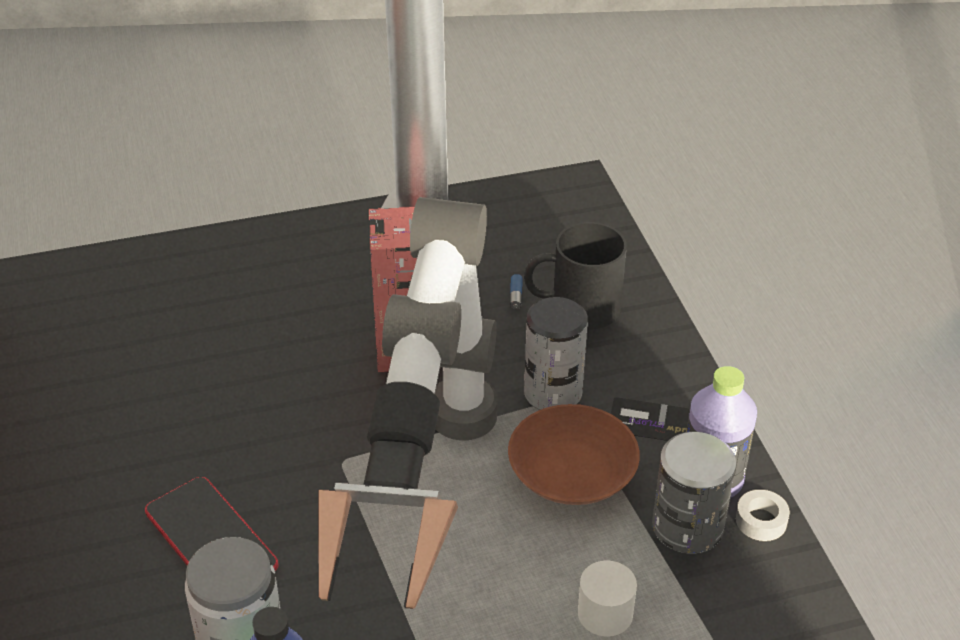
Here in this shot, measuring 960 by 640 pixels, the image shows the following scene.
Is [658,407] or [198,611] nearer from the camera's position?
[198,611]

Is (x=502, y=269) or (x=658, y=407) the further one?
(x=502, y=269)

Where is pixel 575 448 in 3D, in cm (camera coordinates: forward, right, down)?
(157.7, 10.4, 14.0)

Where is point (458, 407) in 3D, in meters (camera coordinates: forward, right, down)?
(1.574, -0.023, 0.095)

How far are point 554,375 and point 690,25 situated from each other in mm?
2410

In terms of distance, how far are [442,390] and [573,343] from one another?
6.24 inches

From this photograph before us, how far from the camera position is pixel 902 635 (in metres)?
2.380

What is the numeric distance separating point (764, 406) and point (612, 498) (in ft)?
4.266

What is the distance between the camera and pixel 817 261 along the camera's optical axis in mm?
3084

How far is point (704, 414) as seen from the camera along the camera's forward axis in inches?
57.69

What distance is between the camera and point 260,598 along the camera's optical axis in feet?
4.289

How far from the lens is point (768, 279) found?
3040 mm

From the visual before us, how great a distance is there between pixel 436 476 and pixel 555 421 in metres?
0.146

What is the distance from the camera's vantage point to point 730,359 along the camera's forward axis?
2.861m

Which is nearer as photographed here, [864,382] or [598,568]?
[598,568]

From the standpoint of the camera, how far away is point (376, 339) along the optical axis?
1634mm

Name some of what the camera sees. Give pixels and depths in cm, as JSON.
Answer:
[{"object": "battery", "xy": [516, 292], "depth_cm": 175.2}, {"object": "jar", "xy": [229, 588], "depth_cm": 129.6}]

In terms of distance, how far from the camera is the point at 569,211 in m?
1.892
